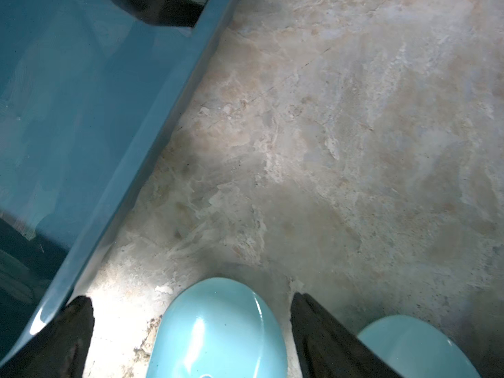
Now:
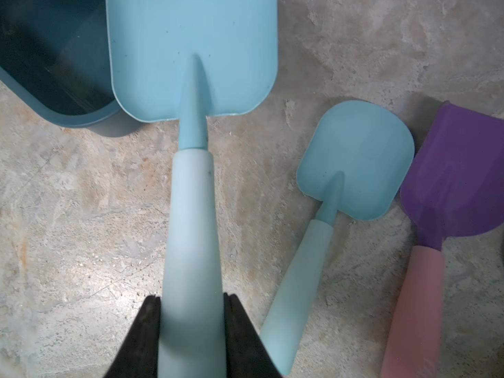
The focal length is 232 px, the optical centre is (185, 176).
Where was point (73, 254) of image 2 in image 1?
out of view
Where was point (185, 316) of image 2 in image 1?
moved
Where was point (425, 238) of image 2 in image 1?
out of view
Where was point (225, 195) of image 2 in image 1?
out of view
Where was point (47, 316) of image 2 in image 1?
out of view
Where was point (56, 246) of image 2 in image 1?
out of view
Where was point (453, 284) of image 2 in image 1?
out of view
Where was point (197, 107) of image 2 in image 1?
moved
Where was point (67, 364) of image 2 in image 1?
out of view
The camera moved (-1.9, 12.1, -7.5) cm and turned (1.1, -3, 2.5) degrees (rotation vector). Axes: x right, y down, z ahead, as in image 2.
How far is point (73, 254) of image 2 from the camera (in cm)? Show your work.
Same point in image 1: out of view, so can't triangulate
Depth ≈ 21.5 cm
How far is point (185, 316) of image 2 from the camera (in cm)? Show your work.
Same point in image 1: it moved, so can't triangulate
Depth ≈ 6.6 cm
